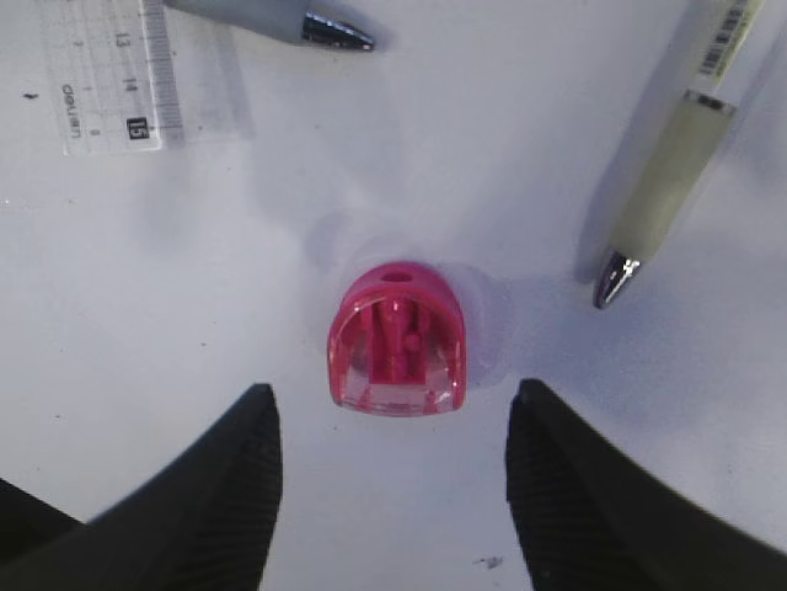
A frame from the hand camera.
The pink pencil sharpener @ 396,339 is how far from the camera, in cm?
approximately 15.5 cm
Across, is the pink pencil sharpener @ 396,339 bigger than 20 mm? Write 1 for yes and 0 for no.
1
